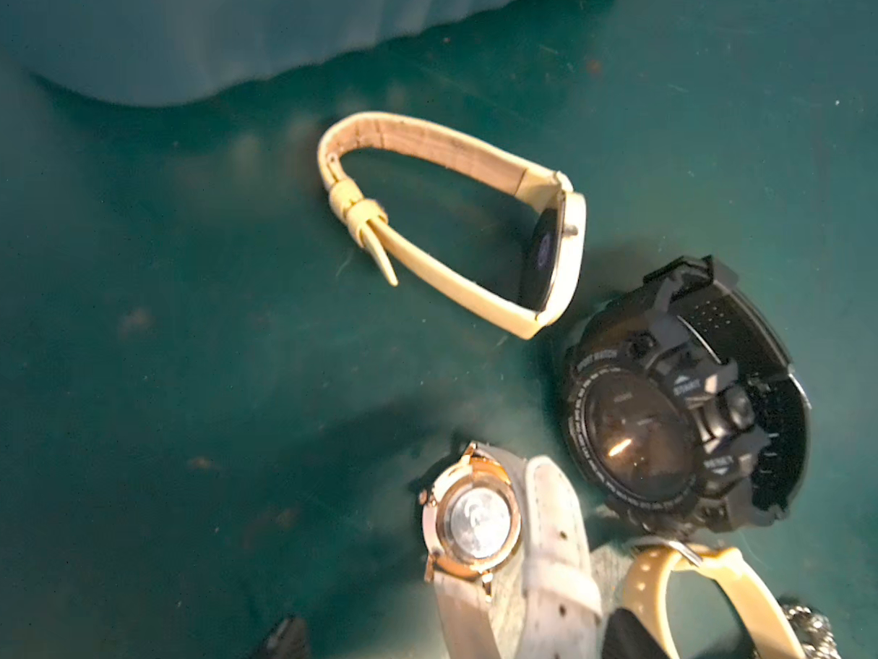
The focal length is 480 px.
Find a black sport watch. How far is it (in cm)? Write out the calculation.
Position in the image: (686, 403)
Opposite edges: (590, 481), (783, 347)
Apparent size = √((783 − 590)² + (481 − 347)²) = 235 px
Physical size ≈ 6.2 cm
Distance from the camera = focal length × physical size ÷ apparent size = 480 × 6.2 ÷ 235 = 12.7 cm
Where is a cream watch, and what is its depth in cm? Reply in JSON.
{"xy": [445, 215], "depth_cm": 15.0}
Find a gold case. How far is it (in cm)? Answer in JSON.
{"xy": [478, 524], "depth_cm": 13.6}
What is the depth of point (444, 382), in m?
0.14
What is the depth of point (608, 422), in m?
0.14
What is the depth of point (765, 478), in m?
0.12
